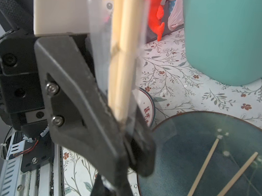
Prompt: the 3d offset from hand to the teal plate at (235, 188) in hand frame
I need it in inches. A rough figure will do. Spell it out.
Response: Right seven inches / down five inches / forward three inches.

